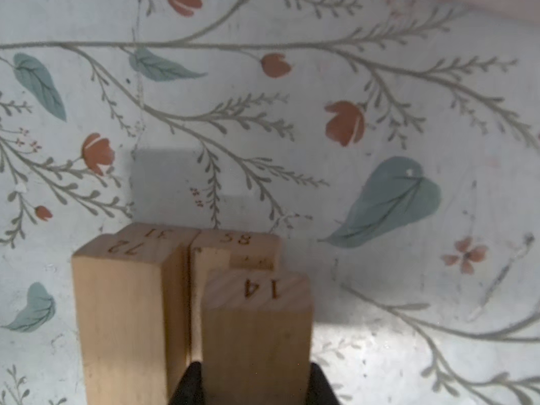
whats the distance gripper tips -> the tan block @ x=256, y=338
About 1.1 inches straight-line.
